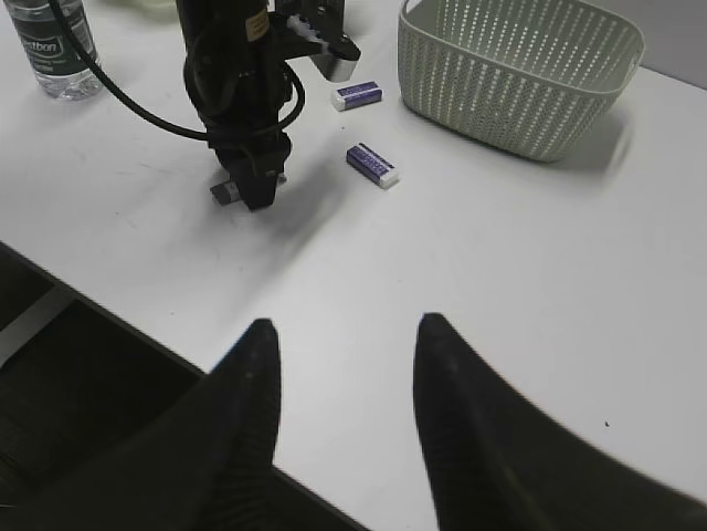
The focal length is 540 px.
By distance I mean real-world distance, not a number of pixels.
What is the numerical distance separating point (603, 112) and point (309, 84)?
27.8cm

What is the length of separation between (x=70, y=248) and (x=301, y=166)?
0.638 ft

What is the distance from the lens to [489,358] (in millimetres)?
377

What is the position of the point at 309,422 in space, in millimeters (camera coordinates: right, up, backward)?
(-29, -111, -342)

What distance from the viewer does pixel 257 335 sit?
106 millimetres

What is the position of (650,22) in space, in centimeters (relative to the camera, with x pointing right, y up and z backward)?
(31.6, 23.8, -58.7)

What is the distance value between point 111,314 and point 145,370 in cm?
86.7

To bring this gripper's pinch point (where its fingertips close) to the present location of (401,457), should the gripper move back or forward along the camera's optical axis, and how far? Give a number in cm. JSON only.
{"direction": "forward", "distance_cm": 21.2}

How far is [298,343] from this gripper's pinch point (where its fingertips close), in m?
0.260

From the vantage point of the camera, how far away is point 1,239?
41.2 centimetres

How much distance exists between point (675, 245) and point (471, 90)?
0.705 feet

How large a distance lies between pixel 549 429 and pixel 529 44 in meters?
0.560

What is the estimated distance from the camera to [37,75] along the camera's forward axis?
1.636 feet

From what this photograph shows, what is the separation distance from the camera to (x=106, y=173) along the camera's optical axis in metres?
0.460

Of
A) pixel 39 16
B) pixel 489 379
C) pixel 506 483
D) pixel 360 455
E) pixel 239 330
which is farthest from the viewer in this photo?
pixel 39 16

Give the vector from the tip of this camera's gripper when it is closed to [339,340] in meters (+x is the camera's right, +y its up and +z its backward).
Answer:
(-0.010, -0.041, -0.257)

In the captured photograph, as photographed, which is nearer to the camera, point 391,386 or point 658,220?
point 391,386

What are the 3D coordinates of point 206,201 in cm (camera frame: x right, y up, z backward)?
(-12.4, 3.6, -44.8)

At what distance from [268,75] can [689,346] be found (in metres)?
0.350

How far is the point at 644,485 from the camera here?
6.3 cm

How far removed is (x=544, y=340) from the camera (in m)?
0.389

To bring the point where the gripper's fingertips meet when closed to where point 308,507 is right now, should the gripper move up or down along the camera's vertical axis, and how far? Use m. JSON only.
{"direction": "down", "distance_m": 0.138}

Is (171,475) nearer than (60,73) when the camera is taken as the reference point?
Yes

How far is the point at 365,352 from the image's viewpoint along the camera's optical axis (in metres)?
0.374

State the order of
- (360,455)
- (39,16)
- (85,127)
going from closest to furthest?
(360,455), (39,16), (85,127)

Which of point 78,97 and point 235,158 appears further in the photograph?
point 78,97

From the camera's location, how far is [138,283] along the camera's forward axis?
1.299 feet
